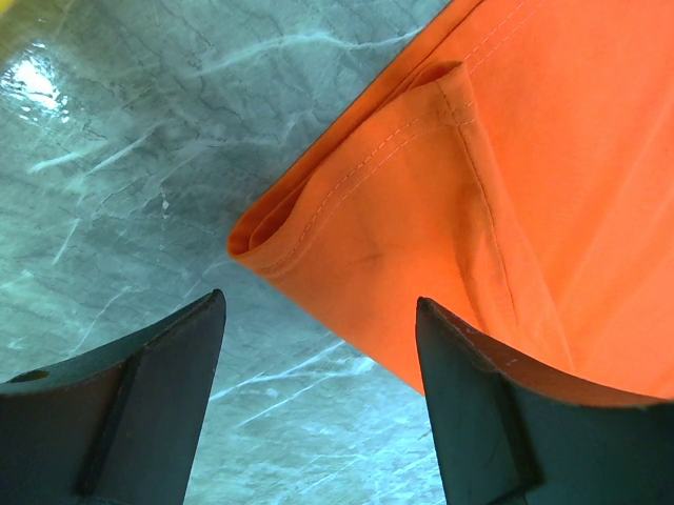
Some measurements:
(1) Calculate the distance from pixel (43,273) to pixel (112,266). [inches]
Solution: 0.8 inches.
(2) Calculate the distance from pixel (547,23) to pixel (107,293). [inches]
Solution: 7.7 inches.
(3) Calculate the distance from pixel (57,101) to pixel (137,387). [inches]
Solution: 3.4 inches.
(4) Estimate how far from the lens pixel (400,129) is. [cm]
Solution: 15.7 centimeters.
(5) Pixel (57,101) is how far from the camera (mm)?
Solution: 116 millimeters.
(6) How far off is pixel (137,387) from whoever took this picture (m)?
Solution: 0.085 meters.
